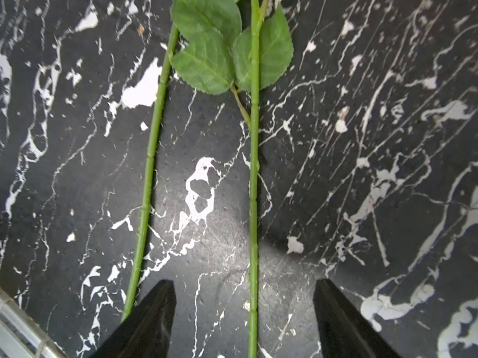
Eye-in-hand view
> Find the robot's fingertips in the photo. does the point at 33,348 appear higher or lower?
lower
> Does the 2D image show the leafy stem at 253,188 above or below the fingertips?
above
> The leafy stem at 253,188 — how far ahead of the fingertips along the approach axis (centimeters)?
roughly 5.7 cm
